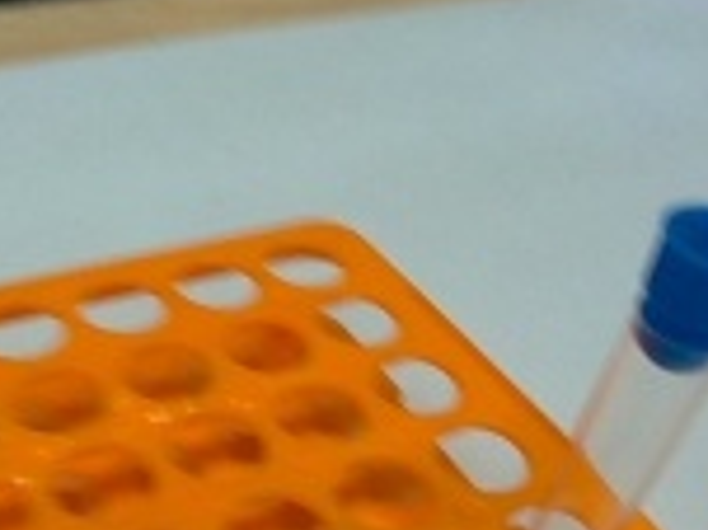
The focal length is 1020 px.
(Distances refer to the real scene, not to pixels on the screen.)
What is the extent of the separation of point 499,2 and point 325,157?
19.6 cm

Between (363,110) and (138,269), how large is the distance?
200 mm

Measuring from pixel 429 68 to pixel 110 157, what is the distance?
0.521 feet

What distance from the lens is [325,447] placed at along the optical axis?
19.1cm

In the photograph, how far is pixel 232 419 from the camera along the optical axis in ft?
0.63

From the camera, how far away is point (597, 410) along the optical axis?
160mm

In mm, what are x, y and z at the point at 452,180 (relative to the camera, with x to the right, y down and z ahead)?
(35, -30, 377)

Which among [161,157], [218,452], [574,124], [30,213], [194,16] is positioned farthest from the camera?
[194,16]

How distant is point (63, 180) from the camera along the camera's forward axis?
1.109ft

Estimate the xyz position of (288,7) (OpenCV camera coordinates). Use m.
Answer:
(-0.035, -0.131, 0.535)

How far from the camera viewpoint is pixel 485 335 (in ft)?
1.00

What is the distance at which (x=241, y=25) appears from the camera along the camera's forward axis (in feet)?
1.67

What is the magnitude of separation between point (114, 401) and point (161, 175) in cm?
16.9

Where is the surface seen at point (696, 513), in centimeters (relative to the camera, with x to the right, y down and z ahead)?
(8.6, 6.3, 25.9)

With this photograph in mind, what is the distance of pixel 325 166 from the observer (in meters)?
0.37

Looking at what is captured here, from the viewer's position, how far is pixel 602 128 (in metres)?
0.43

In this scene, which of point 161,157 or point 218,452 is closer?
point 218,452

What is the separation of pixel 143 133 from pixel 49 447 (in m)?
0.21

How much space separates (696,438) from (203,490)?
161mm

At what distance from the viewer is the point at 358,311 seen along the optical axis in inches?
9.46

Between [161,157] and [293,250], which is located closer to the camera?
[293,250]

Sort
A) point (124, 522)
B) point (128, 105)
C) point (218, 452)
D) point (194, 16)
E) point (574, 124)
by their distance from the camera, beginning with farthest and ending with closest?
point (194, 16)
point (574, 124)
point (128, 105)
point (218, 452)
point (124, 522)

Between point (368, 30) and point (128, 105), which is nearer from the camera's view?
point (128, 105)
